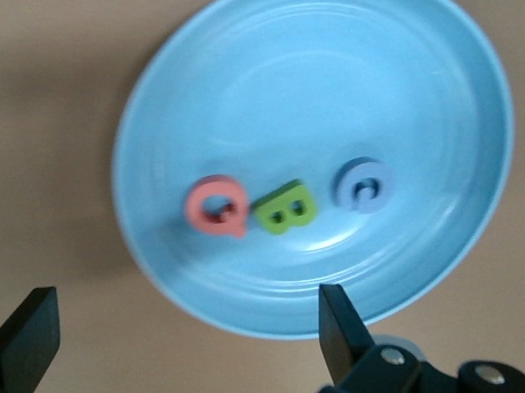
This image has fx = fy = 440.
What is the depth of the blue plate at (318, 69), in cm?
21.1
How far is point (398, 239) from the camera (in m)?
0.253
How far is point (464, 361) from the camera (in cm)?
30.6
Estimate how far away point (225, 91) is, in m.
0.217
